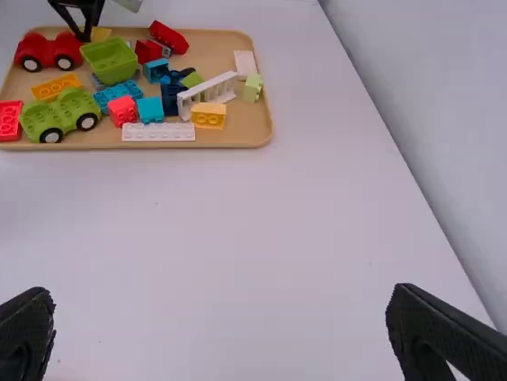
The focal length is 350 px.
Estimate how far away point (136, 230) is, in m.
0.398
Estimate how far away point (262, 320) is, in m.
0.352
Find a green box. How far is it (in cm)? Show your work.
Location: (110, 58)
Opposite edges: (91, 69), (132, 49)
Size in the image = √((132 - 91)² + (69 - 49)²) = 46 px
Actual size ≈ 6.5 cm
Depth = focal length × actual size / size in the image = 350 × 6.5 / 46 = 49.5 cm
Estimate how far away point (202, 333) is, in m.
0.339
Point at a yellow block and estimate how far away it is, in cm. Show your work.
Location: (46, 91)
Opposite edges: (34, 96), (79, 80)
Size in the image = √((79 - 34)² + (96 - 80)²) = 48 px
Actual size ≈ 6.3 cm
Depth = focal length × actual size / size in the image = 350 × 6.3 / 48 = 45.9 cm
